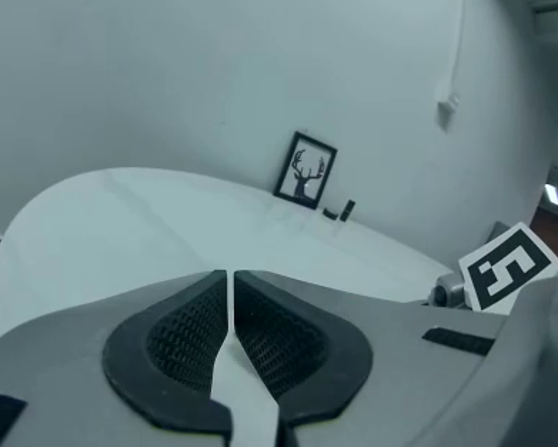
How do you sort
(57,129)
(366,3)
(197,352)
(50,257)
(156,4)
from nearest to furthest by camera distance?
(197,352)
(50,257)
(156,4)
(57,129)
(366,3)

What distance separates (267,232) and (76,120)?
639mm

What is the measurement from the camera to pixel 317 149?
0.654 metres

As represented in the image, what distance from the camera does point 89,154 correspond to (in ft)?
1.521

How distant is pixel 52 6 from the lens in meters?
0.192

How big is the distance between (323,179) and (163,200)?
1.642 ft

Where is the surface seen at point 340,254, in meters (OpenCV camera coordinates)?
(0.136, 0.071, 0.504)

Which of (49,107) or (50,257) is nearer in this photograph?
(50,257)

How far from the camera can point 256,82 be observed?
514 millimetres

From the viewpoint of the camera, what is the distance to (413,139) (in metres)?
0.743

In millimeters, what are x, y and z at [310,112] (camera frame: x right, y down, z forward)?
(107, -325, 598)

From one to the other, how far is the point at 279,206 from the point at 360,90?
0.453m

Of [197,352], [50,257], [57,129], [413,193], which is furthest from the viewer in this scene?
[413,193]

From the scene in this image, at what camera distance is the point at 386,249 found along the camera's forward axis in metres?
0.690

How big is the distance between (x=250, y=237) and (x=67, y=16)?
82.2cm

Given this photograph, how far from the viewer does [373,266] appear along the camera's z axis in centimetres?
53.0

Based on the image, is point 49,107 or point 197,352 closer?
point 197,352

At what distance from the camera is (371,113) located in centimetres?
65.4

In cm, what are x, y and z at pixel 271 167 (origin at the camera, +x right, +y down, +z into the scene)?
(-1.8, -16.6, 64.2)

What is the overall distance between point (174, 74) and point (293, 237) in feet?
1.709

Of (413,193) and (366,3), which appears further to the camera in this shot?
(413,193)

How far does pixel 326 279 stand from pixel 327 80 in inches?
21.54

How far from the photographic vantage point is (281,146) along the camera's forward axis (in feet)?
2.042
